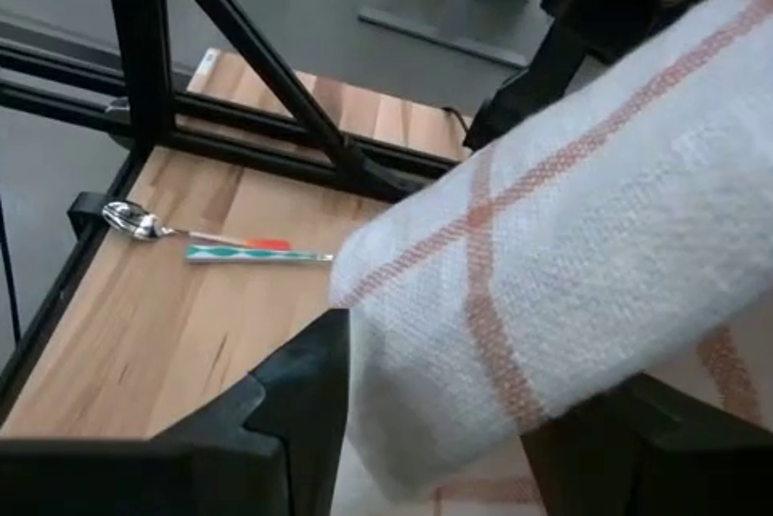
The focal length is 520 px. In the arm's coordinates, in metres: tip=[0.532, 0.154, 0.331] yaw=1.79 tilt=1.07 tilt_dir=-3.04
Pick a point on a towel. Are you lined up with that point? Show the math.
Towel: pixel (584, 235)
Spot straight below the gripper: (420, 333)
Offset right in the picture ≈ 0.014 m
Offset up in the picture ≈ -0.004 m
Picture right, in the arm's axes = (cos(yaw), sin(yaw)) = (cos(1.79), sin(1.79)) = (-0.217, 0.976)
Picture up, in the arm's axes = (-sin(yaw), cos(yaw)) = (-0.976, -0.217)
Move = offset right × picture right + offset up × picture up = 0.014 × (-0.217, 0.976) + (-0.004) × (-0.976, -0.217) = (0.001, 0.015) m
New position = tip + move = (0.532, 0.154) + (0.001, 0.015) = (0.533, 0.169) m
Distance to move = √(0.001² + 0.015²) = 0.015 m
Lined up (within 0.02 m)? 0.015 < 0.02, so yes
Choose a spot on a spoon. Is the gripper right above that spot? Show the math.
Spoon: pixel (134, 222)
Spot straight below the gripper: (420, 333)
Offset right in the picture ≈ -0.170 m
Offset up in the picture ≈ 0.263 m
Picture right, in the arm's axes = (cos(yaw), sin(yaw)) = (cos(1.79), sin(1.79)) = (-0.217, 0.976)
Picture up, in the arm's axes = (-sin(yaw), cos(yaw)) = (-0.976, -0.217)
Move = offset right × picture right + offset up × picture up = -0.170 × (-0.217, 0.976) + 0.263 × (-0.976, -0.217) = (-0.220, -0.223) m
New position = tip + move = (0.532, 0.154) + (-0.220, -0.223) = (0.312, -0.069) m
Distance to move = √((-0.220)² + (-0.223)²) = 0.313 m
Lined up (within 0.02 m)? 0.313 ≥ 0.02, so no
